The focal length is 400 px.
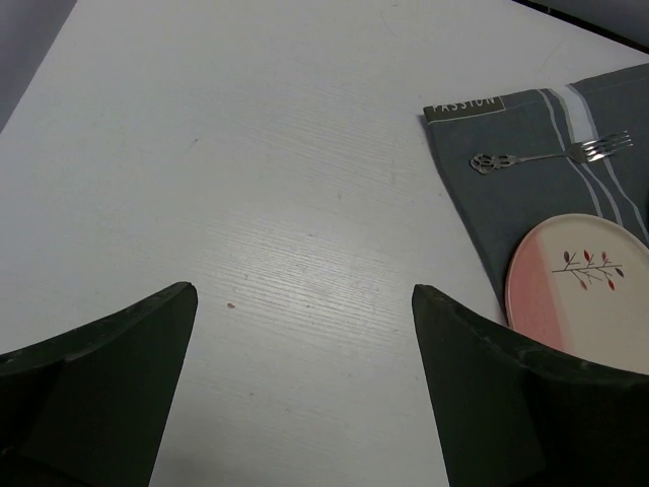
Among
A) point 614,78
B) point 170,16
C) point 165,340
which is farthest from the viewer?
point 614,78

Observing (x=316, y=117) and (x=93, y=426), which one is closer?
(x=93, y=426)

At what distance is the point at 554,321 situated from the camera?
1.336 feet

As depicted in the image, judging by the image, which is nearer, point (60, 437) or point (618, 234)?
point (60, 437)

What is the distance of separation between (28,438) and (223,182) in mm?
344

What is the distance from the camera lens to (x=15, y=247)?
0.345 metres

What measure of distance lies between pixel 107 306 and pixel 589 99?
599 millimetres

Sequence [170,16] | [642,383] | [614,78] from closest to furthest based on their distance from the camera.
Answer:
[642,383], [170,16], [614,78]

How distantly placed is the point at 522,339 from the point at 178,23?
1.556 feet

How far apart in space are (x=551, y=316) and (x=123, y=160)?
0.457 meters

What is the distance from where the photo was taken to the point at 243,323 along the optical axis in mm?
362

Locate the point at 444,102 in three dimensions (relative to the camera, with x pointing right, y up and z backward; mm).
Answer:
(150, 169, -464)

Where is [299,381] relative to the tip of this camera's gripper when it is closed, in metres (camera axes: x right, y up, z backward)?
(-0.010, -0.104, -0.208)

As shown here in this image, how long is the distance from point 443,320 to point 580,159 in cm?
47.4

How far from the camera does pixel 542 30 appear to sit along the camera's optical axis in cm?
52.1

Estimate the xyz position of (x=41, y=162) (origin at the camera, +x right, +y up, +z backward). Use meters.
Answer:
(-0.258, 0.079, -0.369)

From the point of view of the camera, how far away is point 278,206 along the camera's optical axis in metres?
0.396

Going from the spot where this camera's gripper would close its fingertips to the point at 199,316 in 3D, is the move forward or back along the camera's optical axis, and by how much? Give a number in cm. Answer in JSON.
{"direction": "forward", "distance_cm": 20.7}

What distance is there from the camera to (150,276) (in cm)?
35.8

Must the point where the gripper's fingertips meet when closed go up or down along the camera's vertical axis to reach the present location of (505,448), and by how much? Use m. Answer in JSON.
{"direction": "down", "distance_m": 0.023}

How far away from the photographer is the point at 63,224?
0.357 m

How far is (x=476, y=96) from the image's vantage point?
1.554 feet

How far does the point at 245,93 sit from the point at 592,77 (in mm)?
448

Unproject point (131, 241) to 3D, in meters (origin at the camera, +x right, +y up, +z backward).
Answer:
(-0.170, 0.005, -0.363)

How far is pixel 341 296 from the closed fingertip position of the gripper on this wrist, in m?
0.238

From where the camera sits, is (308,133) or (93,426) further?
(308,133)

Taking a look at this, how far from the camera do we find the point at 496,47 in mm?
500
